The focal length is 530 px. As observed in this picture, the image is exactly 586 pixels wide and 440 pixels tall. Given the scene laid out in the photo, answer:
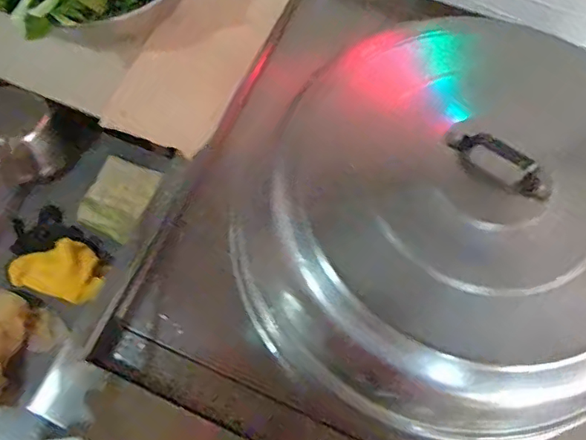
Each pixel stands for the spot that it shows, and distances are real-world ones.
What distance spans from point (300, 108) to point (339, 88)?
0.194ft

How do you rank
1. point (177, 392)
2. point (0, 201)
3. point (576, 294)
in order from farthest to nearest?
point (0, 201) → point (177, 392) → point (576, 294)

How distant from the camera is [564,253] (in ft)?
2.09

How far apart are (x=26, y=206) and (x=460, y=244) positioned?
666mm

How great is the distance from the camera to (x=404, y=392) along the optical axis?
642 mm

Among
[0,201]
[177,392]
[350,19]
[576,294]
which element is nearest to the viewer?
[576,294]

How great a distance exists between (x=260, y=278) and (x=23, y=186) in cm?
43.1

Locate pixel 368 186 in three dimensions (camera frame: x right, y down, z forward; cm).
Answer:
(10.0, -4.4, 70.3)

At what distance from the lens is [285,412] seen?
0.68 m

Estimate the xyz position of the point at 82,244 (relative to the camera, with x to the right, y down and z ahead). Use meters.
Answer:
(-0.327, 0.038, 0.807)

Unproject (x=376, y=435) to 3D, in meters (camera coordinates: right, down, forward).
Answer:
(0.103, 0.265, 0.652)

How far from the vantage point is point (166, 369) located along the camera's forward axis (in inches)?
27.89

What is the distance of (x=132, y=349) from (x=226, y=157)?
295mm

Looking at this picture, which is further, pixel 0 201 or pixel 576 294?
pixel 0 201

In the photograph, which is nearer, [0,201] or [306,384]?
[306,384]

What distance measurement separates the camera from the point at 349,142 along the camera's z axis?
0.71m

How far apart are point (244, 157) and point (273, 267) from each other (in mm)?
159

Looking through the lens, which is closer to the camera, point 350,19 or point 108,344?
point 108,344

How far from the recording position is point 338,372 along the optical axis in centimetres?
67.2

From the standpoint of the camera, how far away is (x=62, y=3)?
715 millimetres

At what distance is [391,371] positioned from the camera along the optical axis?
2.134ft

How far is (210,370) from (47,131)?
0.45 m

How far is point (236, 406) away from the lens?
691 millimetres
